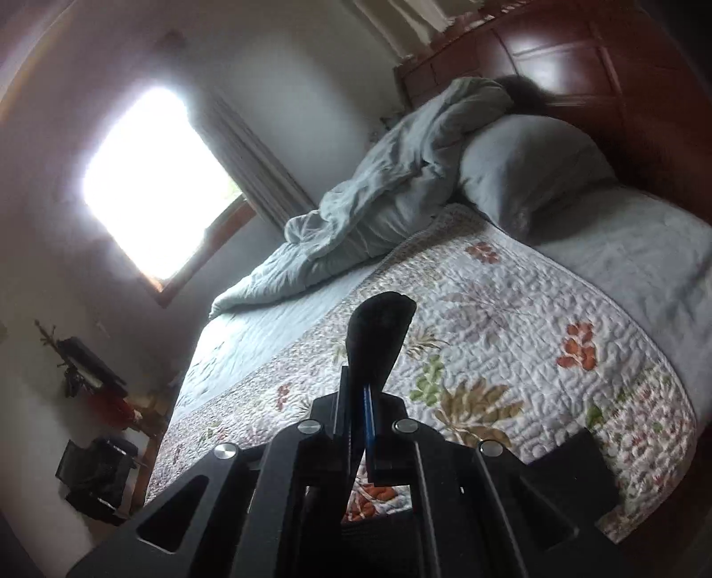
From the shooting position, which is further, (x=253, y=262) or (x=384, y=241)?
(x=253, y=262)

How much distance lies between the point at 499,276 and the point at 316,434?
502 millimetres

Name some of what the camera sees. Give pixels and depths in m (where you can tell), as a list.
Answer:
- pillow (530, 169): 0.443 m
- dark wooden headboard (579, 58)
- crumpled grey duvet (378, 209): 0.762 m
- black pants (378, 329): 0.109 m
- bright window (151, 178)

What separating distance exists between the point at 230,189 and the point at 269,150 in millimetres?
520

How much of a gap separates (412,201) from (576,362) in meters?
0.56

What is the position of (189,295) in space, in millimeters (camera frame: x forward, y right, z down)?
(2167, -1517, -67)

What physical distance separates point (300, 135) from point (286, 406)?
6.061ft

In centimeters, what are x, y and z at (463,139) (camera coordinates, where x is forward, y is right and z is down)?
(62.8, 30.4, -46.1)

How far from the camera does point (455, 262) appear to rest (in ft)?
1.94

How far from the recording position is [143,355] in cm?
226.5

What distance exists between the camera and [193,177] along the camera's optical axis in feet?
6.04

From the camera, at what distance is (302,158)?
5.817 ft

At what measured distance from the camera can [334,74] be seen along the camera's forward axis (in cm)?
156.5

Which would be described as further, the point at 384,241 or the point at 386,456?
the point at 384,241

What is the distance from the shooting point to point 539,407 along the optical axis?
272 millimetres

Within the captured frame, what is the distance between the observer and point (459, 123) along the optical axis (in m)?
0.61

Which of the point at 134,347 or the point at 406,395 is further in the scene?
the point at 134,347

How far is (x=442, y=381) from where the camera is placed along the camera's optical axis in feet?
1.33
